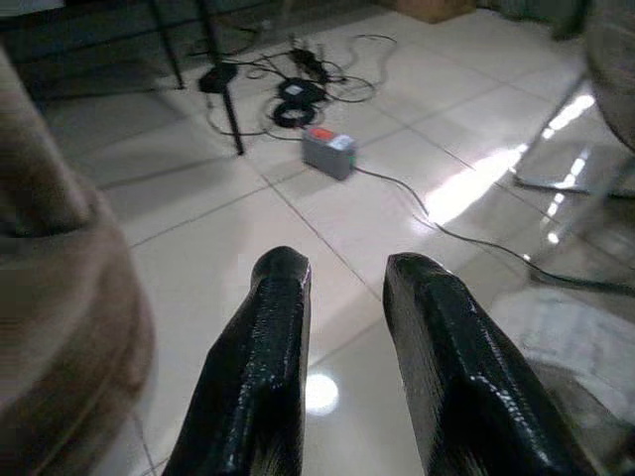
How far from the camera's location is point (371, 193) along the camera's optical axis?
3.720 ft

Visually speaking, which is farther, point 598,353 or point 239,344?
point 598,353

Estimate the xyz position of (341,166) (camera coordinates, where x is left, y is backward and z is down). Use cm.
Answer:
(-6.7, -114.1, -19.9)

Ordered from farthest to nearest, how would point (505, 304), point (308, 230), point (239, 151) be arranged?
point (239, 151)
point (308, 230)
point (505, 304)

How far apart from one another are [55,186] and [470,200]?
0.949 m

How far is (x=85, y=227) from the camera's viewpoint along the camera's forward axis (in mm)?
611

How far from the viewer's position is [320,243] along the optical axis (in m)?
1.023

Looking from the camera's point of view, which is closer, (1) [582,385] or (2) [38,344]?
(2) [38,344]

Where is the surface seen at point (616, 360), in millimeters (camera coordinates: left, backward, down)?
(-522, -699, 218)

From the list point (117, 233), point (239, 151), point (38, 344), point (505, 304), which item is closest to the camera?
point (38, 344)

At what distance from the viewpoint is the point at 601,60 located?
0.747 metres

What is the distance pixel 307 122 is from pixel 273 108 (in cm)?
16.0

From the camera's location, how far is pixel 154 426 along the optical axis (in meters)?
0.750

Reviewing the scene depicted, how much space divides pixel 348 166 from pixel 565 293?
2.065 feet

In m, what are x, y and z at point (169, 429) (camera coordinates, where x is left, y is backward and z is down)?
(0.279, -0.745, 0.362)

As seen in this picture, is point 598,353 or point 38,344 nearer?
point 38,344

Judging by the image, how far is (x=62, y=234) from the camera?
0.592m

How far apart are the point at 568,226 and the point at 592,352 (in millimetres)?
387

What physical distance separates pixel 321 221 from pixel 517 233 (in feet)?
1.628

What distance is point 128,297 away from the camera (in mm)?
667

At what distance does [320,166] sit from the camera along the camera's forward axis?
3.940 feet

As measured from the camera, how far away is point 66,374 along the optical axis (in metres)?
0.511

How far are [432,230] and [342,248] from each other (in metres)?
0.236
